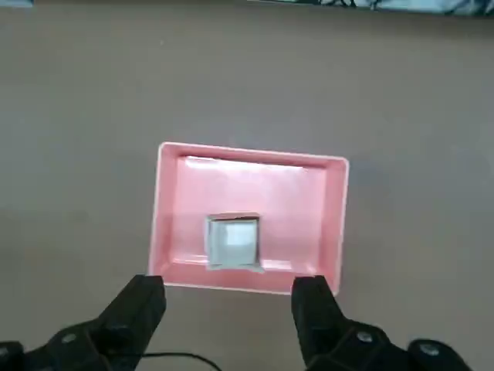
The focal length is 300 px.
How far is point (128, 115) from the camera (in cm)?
59.9
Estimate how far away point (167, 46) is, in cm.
59.6
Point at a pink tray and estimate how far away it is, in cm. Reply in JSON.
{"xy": [170, 225], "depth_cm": 58.9}
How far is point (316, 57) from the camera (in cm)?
60.0
